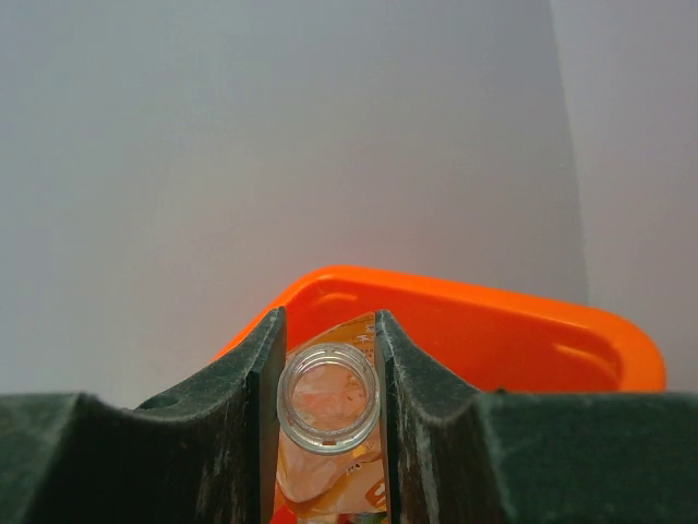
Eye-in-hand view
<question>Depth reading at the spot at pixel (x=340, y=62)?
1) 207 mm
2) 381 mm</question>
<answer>2)</answer>
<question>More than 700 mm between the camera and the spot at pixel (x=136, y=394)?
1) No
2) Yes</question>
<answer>1)</answer>
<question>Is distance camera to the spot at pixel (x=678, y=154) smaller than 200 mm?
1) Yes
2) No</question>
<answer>2)</answer>
